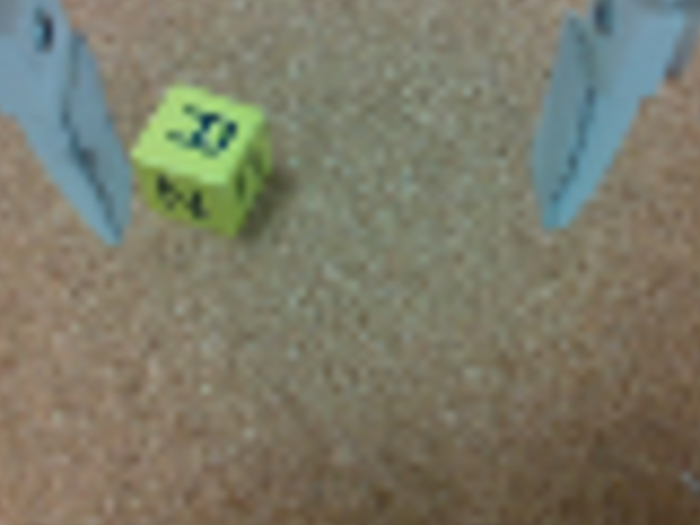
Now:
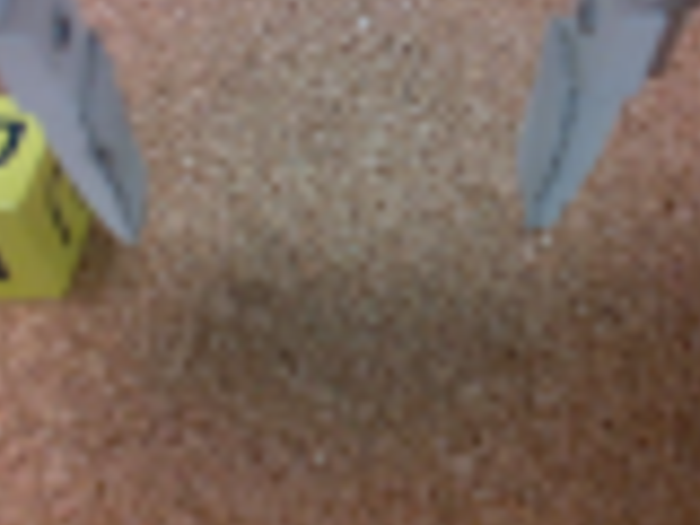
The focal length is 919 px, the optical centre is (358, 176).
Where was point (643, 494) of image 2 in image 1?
[557, 473]
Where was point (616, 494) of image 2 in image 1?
[540, 468]
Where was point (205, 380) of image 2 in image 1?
[307, 318]
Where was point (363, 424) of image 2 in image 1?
[396, 376]
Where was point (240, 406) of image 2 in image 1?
[324, 342]
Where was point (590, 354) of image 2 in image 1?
[559, 375]
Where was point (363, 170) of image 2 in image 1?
[450, 200]
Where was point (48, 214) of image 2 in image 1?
[236, 188]
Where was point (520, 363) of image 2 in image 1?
[510, 367]
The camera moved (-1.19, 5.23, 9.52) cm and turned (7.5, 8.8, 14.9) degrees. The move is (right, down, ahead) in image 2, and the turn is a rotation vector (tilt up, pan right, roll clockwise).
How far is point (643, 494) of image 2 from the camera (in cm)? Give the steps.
In image 1: (557, 473)
Lens distortion: small
With the camera's turn undone = (557, 473) rotated by (-7.5, -8.8, -14.9) degrees = (507, 555)
Disparity in x = 507 - 643 = -136 px
Pixels from centre = 507 - 358 = 149 px
Depth = (focal length · move right - pixels from centre · move ahead) / disparity = (919 · (-1.19) - 149 · 9.52) / (-136) = (-1093.61 - 1418.48) / (-136) = -2512.09 / (-136) = 18.5 cm
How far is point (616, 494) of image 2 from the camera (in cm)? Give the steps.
In image 1: (540, 468)
Lens distortion: small
With the camera's turn undone = (540, 468) rotated by (-7.5, -8.8, -14.9) degrees = (489, 556)
Disparity in x = 489 - 616 = -127 px
Pixels from centre = 489 - 358 = 131 px
Depth = (focal length · move right - pixels from centre · move ahead) / disparity = (919 · (-1.19) - 131 · 9.52) / (-127) = (-1093.61 - 1247.12) / (-127) = -2340.73 / (-127) = 18.4 cm
